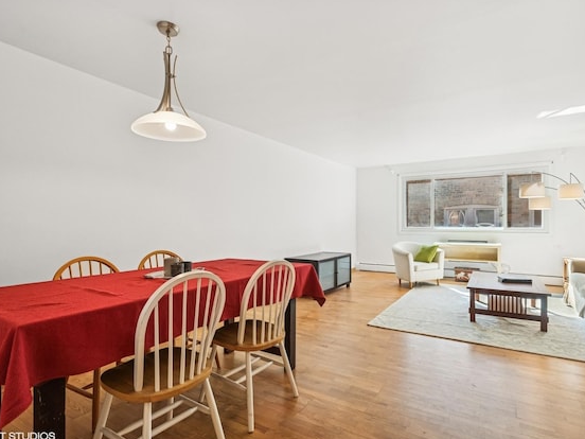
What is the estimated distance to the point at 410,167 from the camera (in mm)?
7006

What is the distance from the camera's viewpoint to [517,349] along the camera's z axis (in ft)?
9.47

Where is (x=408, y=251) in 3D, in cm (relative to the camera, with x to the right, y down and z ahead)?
(214, 59, 590)

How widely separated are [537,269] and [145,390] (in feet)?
21.9

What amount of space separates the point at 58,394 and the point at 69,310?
1.06 ft

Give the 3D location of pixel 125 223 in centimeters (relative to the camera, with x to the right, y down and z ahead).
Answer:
(-158, 3, 318)

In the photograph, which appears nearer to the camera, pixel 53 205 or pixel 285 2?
pixel 285 2

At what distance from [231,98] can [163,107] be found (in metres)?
1.43

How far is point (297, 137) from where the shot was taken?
4.89m

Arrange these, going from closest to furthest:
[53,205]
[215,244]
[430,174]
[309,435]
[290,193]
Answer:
[309,435], [53,205], [215,244], [290,193], [430,174]

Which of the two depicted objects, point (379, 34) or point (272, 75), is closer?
point (379, 34)

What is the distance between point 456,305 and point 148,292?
4027 mm

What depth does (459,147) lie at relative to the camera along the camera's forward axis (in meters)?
5.48

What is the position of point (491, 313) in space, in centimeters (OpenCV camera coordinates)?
(225, 106, 358)

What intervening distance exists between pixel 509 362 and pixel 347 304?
7.07 ft

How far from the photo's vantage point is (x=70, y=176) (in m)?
2.82

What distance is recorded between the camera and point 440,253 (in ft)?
18.8

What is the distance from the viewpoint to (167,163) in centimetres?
357

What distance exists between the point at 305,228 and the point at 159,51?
3.79 meters

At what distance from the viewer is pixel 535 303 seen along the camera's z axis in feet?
14.0

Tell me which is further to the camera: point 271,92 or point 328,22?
point 271,92

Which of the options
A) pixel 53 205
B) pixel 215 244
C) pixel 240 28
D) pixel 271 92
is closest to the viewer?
pixel 240 28

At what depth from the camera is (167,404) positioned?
84.3 inches
